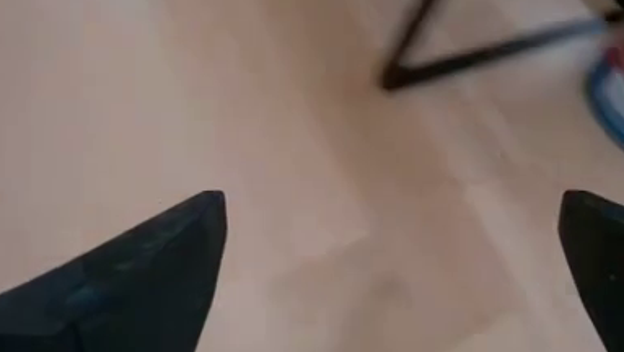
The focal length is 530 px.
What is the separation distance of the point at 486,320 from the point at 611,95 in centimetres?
14.2

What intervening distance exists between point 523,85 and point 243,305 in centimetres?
18.4

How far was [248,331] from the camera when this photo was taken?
0.586 feet

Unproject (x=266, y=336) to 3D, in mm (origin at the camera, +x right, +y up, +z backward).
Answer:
(-15, -52, -179)

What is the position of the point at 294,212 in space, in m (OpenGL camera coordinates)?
(-0.006, -0.013, -0.203)

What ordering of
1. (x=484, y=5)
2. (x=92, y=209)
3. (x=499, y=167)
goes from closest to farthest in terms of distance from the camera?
(x=92, y=209), (x=499, y=167), (x=484, y=5)

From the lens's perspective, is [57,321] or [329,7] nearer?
[57,321]

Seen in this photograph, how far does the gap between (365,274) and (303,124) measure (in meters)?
0.067

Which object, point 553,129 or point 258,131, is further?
point 553,129

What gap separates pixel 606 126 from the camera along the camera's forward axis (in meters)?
0.266

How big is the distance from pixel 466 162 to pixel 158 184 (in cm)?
13.2

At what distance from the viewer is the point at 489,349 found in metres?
0.196

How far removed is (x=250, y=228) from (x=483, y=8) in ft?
0.635

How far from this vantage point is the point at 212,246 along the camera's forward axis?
100 millimetres

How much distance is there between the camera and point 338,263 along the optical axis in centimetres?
19.8

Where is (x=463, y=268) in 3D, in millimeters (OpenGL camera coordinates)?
(60, -36, -209)

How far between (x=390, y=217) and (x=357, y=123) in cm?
4.5

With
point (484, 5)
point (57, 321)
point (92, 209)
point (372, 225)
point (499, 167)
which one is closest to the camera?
point (57, 321)

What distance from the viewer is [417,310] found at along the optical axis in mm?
196

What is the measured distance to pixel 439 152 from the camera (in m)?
0.234

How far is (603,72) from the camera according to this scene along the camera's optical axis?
0.268 m

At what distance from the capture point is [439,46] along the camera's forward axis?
0.268m

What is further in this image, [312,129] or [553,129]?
[553,129]
